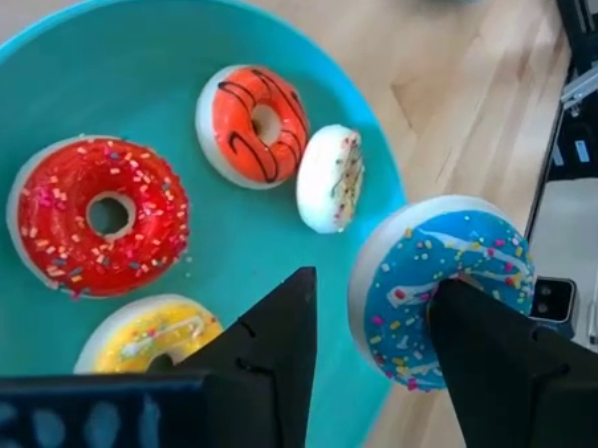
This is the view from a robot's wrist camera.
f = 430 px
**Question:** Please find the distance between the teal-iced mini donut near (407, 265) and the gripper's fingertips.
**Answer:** ~0.8 in

